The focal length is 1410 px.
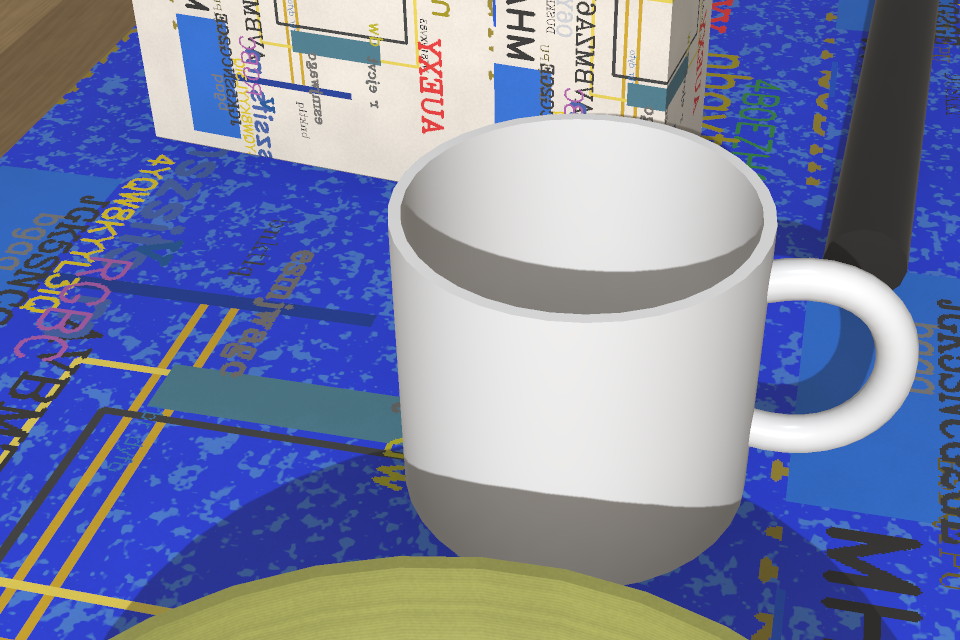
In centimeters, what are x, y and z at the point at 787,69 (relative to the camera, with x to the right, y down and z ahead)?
(12.2, -9.9, 55.9)

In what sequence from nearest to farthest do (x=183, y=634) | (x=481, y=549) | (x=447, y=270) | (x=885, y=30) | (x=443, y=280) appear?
(x=183, y=634)
(x=443, y=280)
(x=481, y=549)
(x=447, y=270)
(x=885, y=30)

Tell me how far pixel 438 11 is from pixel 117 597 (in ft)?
0.692

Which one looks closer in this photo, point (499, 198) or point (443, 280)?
point (443, 280)

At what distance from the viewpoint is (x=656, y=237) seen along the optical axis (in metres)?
0.377

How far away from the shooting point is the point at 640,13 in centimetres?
42.5

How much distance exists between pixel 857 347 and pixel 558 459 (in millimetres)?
138

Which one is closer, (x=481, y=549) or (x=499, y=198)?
(x=481, y=549)

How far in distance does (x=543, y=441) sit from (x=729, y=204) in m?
0.082

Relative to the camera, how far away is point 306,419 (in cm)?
39.5

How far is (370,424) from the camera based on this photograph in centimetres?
39.2

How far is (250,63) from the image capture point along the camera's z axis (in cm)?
48.9

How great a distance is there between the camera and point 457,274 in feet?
1.237

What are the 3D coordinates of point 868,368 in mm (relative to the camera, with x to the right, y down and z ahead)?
(112, 14, 408)

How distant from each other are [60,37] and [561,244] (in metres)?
2.172

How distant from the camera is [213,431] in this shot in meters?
0.391

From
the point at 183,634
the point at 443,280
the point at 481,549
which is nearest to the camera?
the point at 183,634

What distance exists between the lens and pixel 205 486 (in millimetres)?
374

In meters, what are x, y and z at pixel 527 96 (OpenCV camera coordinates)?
(0.015, -0.072, 0.456)

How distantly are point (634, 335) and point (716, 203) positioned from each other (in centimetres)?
7.2

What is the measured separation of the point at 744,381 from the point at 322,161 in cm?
22.1

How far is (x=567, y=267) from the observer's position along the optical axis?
1.284 ft

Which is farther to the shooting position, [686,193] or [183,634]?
[686,193]
